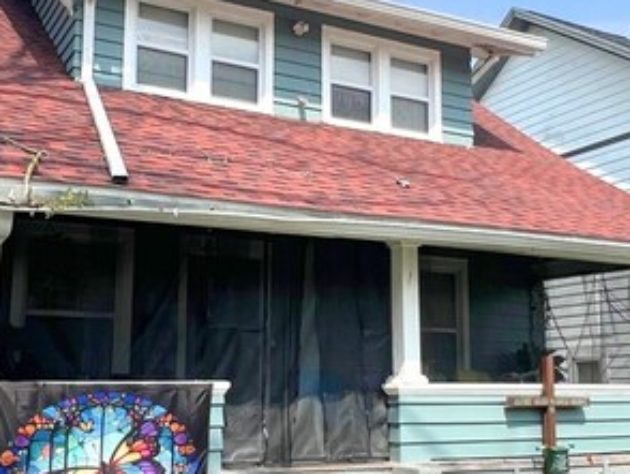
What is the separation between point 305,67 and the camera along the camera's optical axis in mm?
9819

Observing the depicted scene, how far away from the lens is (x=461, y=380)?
956 centimetres

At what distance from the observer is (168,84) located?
29.7 ft

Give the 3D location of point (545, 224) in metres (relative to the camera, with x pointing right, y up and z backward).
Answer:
(2.33, 0.13, -8.63)

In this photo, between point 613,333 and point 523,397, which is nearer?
point 523,397

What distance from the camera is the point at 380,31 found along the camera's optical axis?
1022 centimetres

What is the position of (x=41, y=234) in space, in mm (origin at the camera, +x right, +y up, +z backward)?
(-2370, 19, -7336)

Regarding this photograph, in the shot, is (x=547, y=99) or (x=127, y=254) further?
(x=547, y=99)

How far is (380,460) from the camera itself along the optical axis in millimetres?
8061

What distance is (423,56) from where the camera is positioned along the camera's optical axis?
1070cm

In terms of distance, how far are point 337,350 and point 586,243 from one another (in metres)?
2.74

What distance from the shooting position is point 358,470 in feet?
25.1

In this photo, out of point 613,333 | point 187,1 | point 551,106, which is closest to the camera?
point 187,1

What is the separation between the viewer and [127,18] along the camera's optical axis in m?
8.84

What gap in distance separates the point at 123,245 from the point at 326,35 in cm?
387

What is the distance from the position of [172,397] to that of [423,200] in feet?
10.2

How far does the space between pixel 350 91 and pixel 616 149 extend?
7.92 metres

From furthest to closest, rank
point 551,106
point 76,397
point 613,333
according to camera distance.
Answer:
point 551,106, point 613,333, point 76,397

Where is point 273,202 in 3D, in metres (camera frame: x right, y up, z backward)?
(-0.34, 0.28, -6.94)

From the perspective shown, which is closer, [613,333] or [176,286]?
[176,286]

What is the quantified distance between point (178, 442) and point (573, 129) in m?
12.8

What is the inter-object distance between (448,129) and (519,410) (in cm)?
396

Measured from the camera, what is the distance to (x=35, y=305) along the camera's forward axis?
24.1ft
